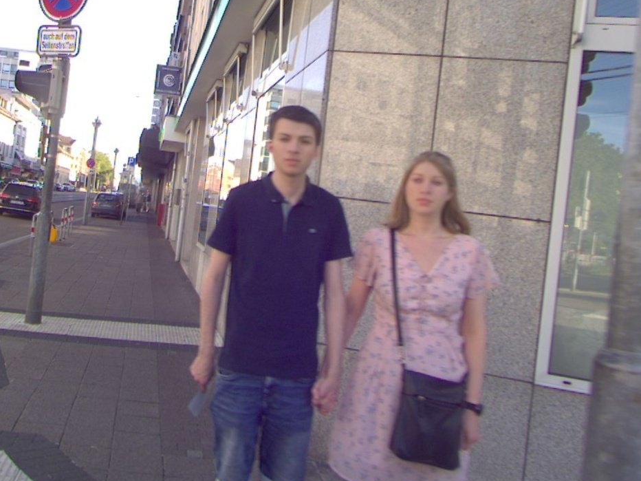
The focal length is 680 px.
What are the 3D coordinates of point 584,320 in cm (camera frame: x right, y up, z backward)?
(141, -41, -403)

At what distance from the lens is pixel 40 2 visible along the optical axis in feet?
20.8

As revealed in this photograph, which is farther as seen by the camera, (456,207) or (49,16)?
(49,16)

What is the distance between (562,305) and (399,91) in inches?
57.2

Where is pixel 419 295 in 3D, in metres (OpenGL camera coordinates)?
(0.32, -0.17, -2.35)

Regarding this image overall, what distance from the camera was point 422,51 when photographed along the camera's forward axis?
4088mm

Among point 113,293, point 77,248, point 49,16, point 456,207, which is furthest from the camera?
point 77,248

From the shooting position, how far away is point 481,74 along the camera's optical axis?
4068mm

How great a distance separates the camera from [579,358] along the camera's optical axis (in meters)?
4.05

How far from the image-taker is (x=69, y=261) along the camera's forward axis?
13.5m

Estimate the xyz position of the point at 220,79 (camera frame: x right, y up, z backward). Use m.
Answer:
(-1.51, 2.34, -10.02)

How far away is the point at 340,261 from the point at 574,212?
2035mm

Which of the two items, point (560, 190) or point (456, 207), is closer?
point (456, 207)

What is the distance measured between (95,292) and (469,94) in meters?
7.06

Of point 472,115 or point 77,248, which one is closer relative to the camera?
point 472,115

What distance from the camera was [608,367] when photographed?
160 inches

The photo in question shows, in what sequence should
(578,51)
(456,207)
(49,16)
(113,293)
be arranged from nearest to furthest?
(456,207), (578,51), (49,16), (113,293)

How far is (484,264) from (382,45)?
6.76 ft

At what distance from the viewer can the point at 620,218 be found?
3.97m

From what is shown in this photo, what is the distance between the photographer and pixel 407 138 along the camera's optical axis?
13.5 feet

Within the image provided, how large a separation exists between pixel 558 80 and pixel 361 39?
112 cm

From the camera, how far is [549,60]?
4.00 meters

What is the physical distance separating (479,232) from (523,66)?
6.24ft
